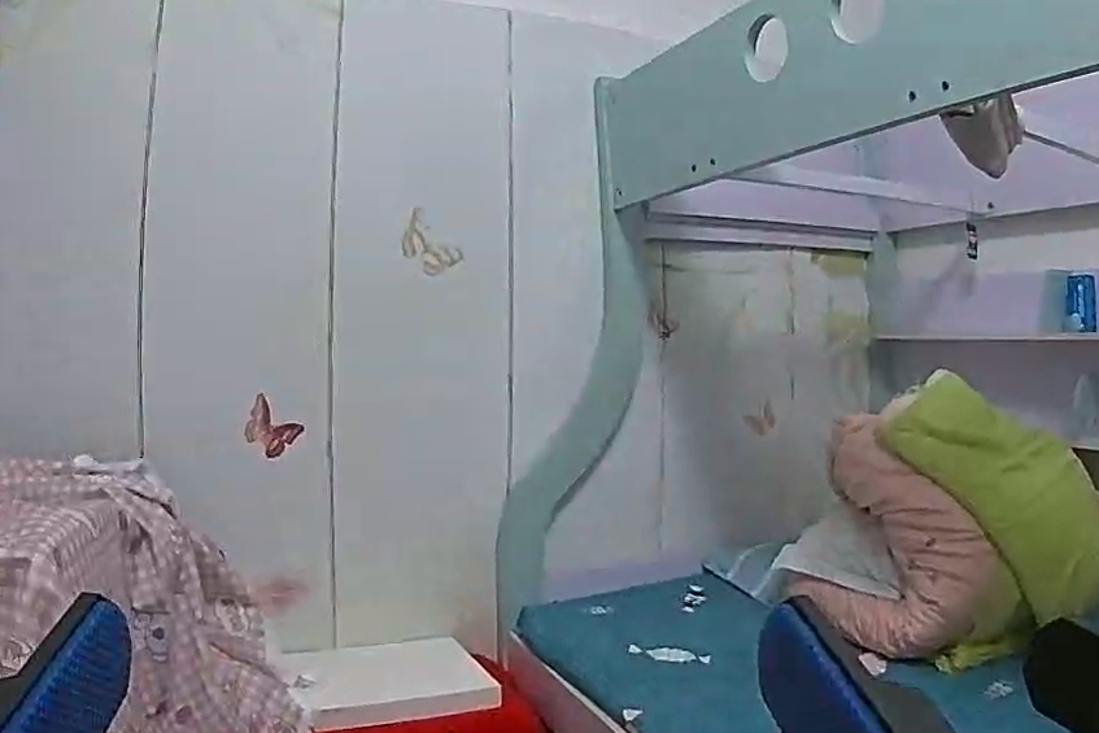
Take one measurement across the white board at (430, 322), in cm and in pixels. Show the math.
Actual size ≈ 38.4 cm
Opposite edges: (332, 321), (507, 323)
Size in the image = √((507 − 332)² + (323 − 321)²) = 175 px
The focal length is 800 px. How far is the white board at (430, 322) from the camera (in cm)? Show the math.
Depth = focal length × actual size / size in the image = 800 × 38.4 / 175 = 175.5 cm
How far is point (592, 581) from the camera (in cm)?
182.6
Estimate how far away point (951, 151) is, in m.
1.750
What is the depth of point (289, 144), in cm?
160.8
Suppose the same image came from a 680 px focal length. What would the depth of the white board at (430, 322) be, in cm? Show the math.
Depth = focal length × actual size / size in the image = 680 × 38.4 / 175 = 149.2 cm
